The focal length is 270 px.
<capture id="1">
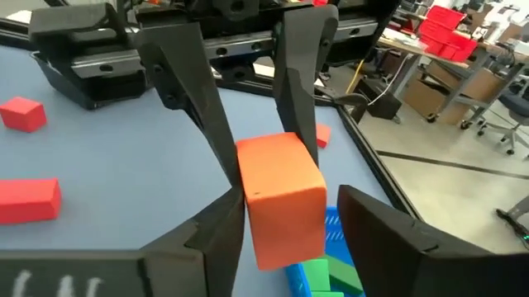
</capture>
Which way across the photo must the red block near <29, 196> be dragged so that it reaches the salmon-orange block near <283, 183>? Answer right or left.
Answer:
right
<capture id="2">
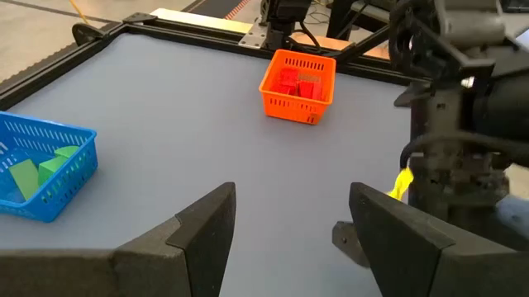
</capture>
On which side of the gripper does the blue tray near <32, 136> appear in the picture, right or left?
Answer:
left
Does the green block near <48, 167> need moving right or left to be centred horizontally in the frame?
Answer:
right
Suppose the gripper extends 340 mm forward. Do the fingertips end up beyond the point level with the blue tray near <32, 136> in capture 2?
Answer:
Yes.
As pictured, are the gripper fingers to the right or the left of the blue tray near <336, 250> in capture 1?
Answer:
left
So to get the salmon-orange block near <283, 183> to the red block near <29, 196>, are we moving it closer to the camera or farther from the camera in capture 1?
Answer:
farther
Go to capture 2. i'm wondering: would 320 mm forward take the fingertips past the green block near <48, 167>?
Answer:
Yes.
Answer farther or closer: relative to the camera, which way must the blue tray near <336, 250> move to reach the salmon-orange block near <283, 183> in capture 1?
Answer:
closer
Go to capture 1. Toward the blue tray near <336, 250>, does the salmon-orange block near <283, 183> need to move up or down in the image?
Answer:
down
